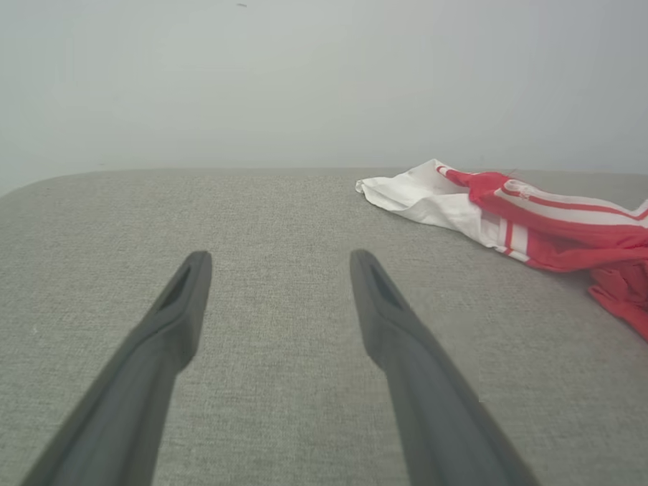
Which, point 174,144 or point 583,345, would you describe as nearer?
point 583,345

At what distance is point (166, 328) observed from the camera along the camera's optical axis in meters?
0.072

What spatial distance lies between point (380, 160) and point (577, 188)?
0.926 feet

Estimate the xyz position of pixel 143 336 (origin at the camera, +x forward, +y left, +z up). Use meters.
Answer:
(0.070, 0.037, -0.019)

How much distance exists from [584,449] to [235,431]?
0.527 ft

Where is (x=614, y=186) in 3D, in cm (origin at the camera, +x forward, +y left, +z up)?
(38.3, -30.2, 6.0)

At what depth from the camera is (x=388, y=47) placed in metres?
0.488

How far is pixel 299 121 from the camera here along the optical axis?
1.792 feet

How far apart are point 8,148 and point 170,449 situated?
26.89 inches

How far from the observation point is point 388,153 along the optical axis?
58.0 centimetres

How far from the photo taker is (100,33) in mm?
462

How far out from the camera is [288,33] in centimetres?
47.3

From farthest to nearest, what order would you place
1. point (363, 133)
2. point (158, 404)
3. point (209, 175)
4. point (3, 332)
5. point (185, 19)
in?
point (363, 133) → point (185, 19) → point (209, 175) → point (3, 332) → point (158, 404)

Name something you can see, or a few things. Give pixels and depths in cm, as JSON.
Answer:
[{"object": "garment", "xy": [590, 234], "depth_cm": 22.7}]

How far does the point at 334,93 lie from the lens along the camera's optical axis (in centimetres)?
52.3

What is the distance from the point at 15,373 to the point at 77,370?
3.7 cm

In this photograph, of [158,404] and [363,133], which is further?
[363,133]

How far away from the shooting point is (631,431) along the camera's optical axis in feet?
0.569
